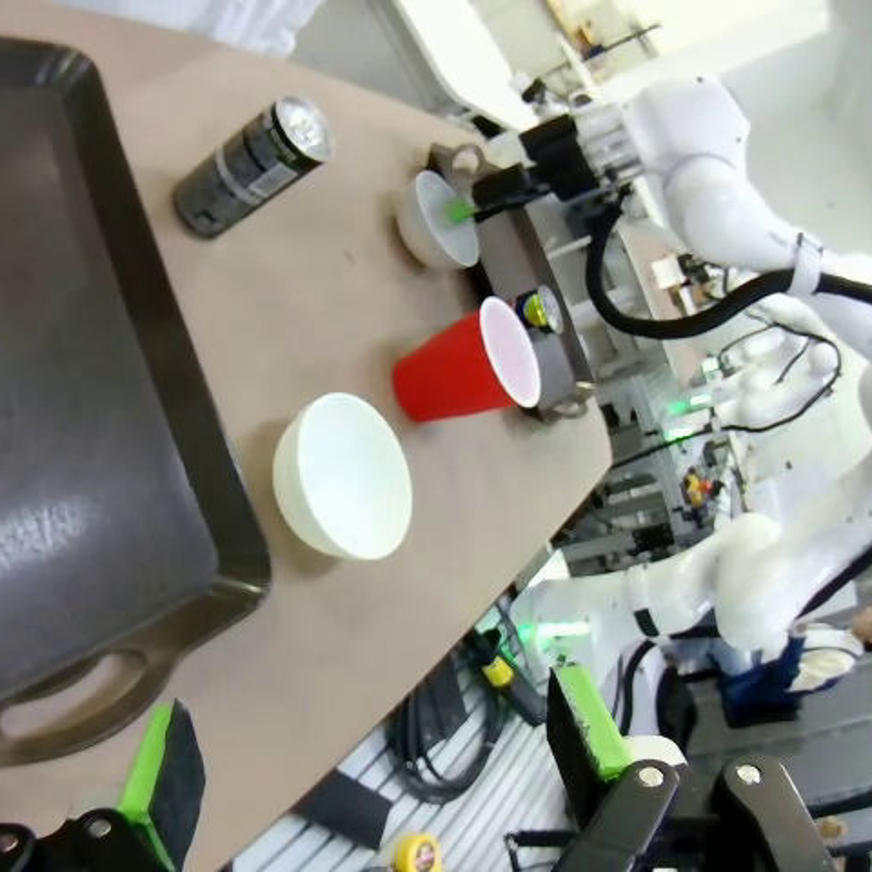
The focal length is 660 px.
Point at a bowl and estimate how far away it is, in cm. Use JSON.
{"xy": [340, 467], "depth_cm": 43.4}
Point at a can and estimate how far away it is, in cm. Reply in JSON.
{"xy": [284, 140], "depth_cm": 37.1}
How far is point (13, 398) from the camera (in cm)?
30.6
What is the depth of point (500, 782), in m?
0.80
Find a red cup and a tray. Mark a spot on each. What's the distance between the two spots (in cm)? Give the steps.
Red cup: at (475, 367), depth ≈ 52.4 cm
Tray: at (6, 504), depth ≈ 29.0 cm
Gap in the image plane ≈ 28.5 cm
Depth gap = 52.4 - 29.0 = 23.4 cm
Distance = sqrt(gap in the image plane^2 + depth gap^2) = sqrt(28.5^2 + 23.4^2) = 36.9 cm
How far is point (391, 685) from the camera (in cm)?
47.6
